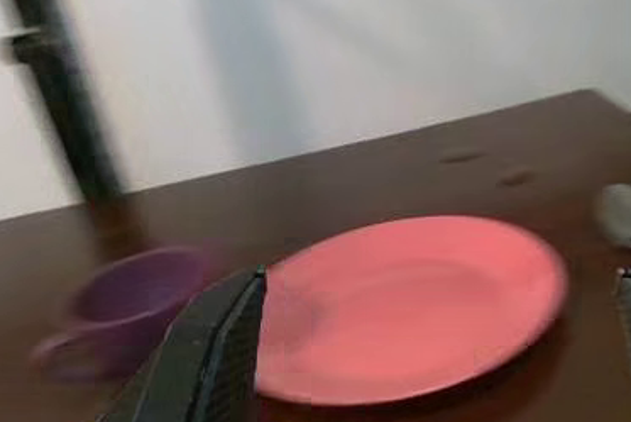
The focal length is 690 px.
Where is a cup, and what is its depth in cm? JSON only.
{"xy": [119, 316], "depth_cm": 41.0}
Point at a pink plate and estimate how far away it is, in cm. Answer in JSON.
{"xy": [408, 307], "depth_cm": 41.7}
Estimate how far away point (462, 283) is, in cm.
42.8
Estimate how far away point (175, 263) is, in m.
0.431
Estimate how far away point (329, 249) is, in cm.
48.4
